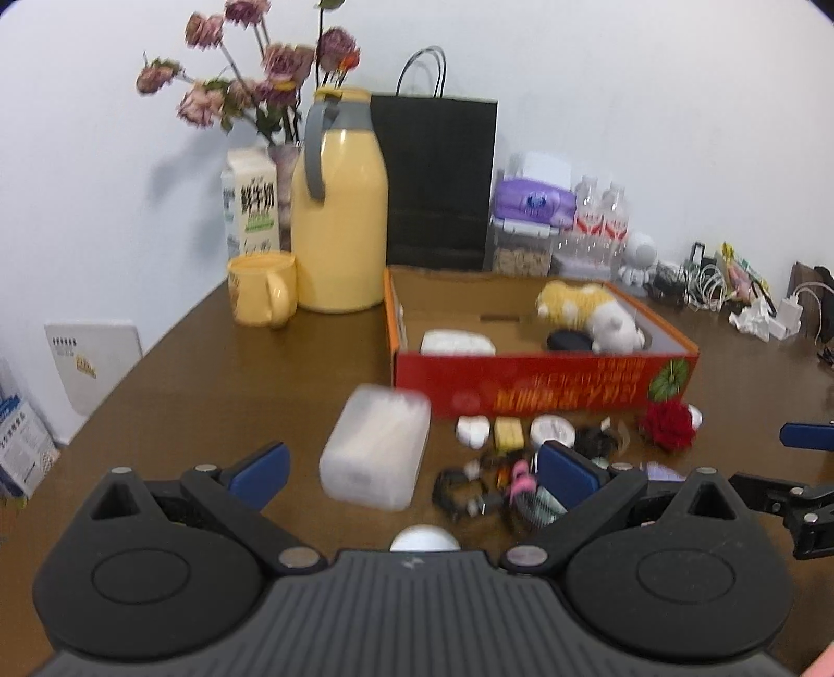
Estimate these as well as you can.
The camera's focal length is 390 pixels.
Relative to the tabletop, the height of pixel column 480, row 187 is 17.4 cm.
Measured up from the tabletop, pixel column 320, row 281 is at 4.6 cm.
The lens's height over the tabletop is 21.7 cm.
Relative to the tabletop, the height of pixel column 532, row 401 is 2.3 cm.
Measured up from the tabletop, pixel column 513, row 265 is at 4.8 cm.
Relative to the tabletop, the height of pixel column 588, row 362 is 6.4 cm.
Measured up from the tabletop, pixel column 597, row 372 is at 5.3 cm.
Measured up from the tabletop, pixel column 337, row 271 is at 6.1 cm.
